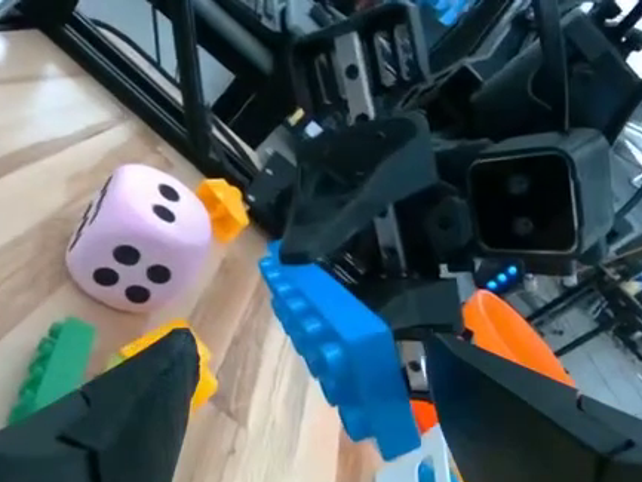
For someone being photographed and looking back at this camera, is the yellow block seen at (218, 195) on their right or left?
right
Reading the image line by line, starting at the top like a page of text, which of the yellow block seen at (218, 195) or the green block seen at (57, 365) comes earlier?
the yellow block
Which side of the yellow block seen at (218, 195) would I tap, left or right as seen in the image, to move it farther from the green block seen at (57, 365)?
left
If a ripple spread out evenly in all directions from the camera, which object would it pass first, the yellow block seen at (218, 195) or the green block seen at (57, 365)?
the green block
